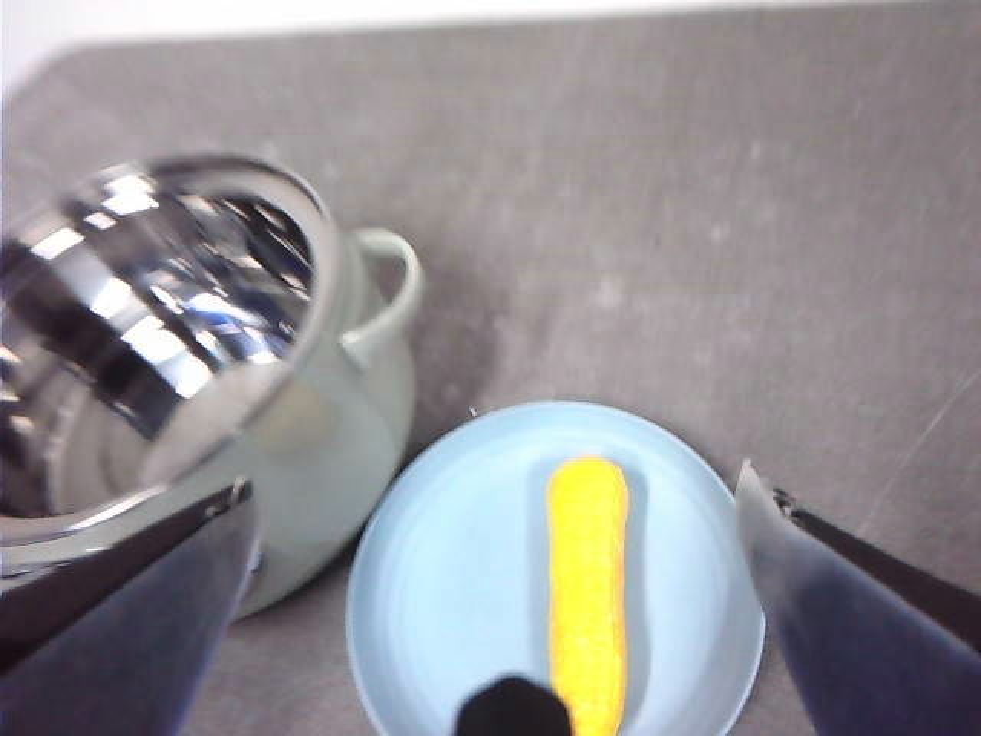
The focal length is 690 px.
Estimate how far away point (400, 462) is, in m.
0.39
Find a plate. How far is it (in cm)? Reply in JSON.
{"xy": [448, 594], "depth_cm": 35.8}
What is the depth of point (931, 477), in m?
0.35
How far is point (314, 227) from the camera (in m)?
0.35
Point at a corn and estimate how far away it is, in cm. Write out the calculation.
Position in the image: (587, 489)
Endpoints: (551, 596), (623, 596)
Size in the image = 623 − 551 = 72 px
Actual size ≈ 3.3 cm
Depth = focal length × actual size / size in the image = 690 × 3.3 / 72 = 31.6 cm
